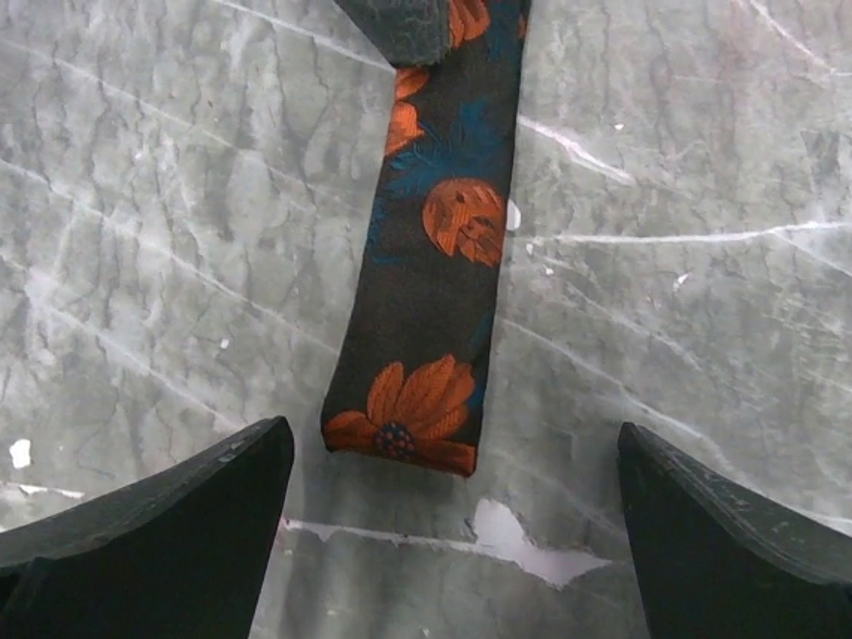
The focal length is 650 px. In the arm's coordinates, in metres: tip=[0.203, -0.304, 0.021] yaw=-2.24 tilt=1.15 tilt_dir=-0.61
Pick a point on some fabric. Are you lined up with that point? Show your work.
Fabric: at (403, 406)
Spot straight below the gripper: (452, 437)
Error right in the image ≈ -0.009 m
Error up in the image ≈ 0.005 m
Image right, in the arm's axes = (cos(yaw), sin(yaw)) = (cos(-2.24), sin(-2.24)) = (-0.620, -0.784)
Image up, in the arm's axes = (-sin(yaw), cos(yaw)) = (0.784, -0.620)
Move = error right × image right + error up × image up = -0.009 × (-0.620, -0.784) + 0.005 × (0.784, -0.620) = (0.009, 0.004) m
New position = tip + move = (0.203, -0.304) + (0.009, 0.004) = (0.212, -0.300) m
Distance to move = √(0.009² + 0.004²) = 0.010 m
Lined up (within 0.02 m)? 0.010 < 0.02, so yes
